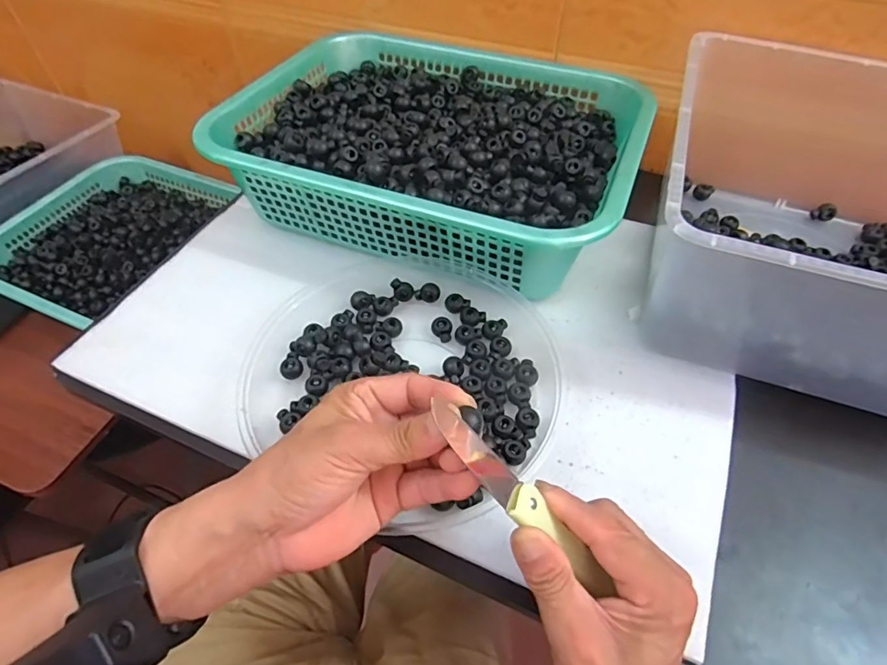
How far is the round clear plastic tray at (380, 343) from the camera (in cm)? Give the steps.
Edges: (239, 395), (560, 395)
Physical size ≈ 25.7 cm
Size in the image = 560 - 239 = 321 px
Focal length ≈ 510 px
Distance from the camera = focal length × physical size / size in the image = 510 × 25.7 / 321 = 40.8 cm
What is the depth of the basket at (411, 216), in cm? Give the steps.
Edges: (218, 104), (622, 220)
Physical size ≈ 42.5 cm
Size in the image = √((622 - 218)² + (220 - 104)²) = 420 px
Distance from the camera = focal length × physical size / size in the image = 510 × 42.5 / 420 = 51.6 cm
